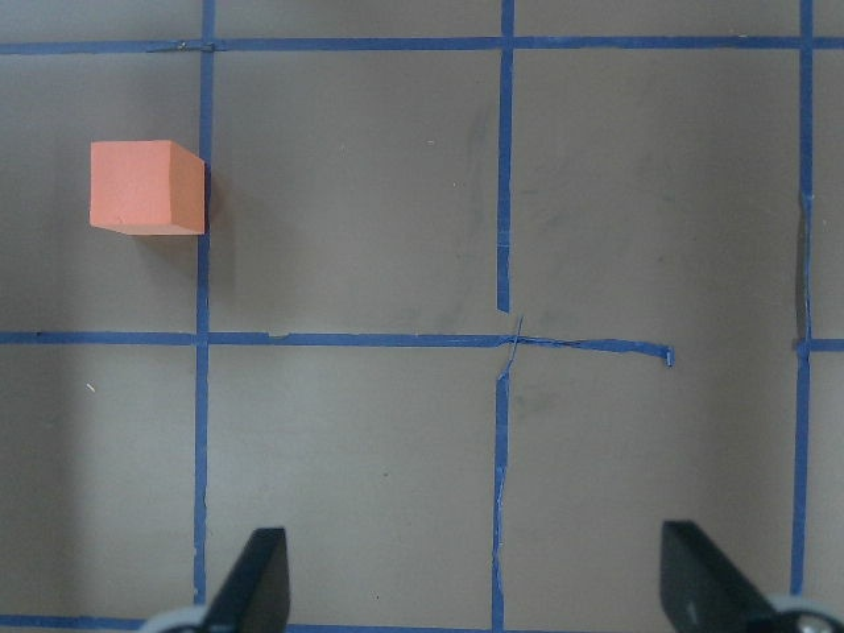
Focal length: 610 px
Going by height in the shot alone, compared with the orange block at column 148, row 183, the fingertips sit lower.
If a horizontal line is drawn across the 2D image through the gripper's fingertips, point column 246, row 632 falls below it.
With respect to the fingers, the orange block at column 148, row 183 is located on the left.
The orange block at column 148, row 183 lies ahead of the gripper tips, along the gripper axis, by 28 centimetres.
